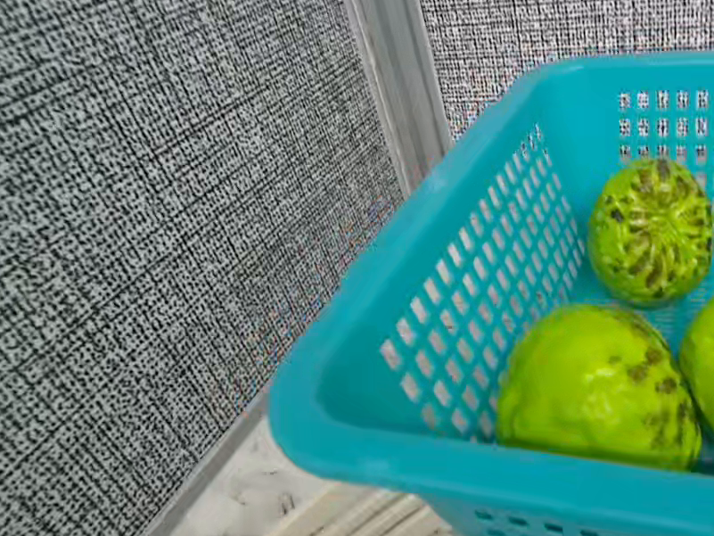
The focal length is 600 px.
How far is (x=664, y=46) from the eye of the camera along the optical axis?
40.9 cm

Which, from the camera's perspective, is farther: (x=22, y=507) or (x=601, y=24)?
(x=601, y=24)

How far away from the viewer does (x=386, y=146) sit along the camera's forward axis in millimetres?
522

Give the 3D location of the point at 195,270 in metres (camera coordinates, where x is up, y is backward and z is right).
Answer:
(-0.002, -0.390, -0.083)

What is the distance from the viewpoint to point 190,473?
1.277ft

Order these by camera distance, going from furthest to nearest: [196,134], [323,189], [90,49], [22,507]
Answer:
1. [323,189]
2. [196,134]
3. [90,49]
4. [22,507]

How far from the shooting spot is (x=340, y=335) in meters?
0.181

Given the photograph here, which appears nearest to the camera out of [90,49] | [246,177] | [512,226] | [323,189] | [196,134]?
[512,226]

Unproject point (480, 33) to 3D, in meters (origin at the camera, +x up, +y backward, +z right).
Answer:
(0.179, -0.486, 0.100)

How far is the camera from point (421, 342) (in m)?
0.205

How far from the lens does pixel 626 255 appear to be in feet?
0.846

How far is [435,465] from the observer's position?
0.445ft

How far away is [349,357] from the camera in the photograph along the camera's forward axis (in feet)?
0.589

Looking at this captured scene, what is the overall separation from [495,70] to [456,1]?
2.25 inches

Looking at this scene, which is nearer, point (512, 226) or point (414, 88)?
point (512, 226)

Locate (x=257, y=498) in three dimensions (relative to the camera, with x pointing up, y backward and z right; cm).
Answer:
(-9.2, -28.3, -3.8)

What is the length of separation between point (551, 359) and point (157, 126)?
264 mm

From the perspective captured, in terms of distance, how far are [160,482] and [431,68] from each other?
13.66 inches

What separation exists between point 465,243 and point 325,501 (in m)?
0.098

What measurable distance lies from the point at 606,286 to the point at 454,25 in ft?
0.964

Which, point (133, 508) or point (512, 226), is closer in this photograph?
point (512, 226)

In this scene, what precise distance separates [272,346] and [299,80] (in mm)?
169

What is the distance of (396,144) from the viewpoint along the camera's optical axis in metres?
0.528
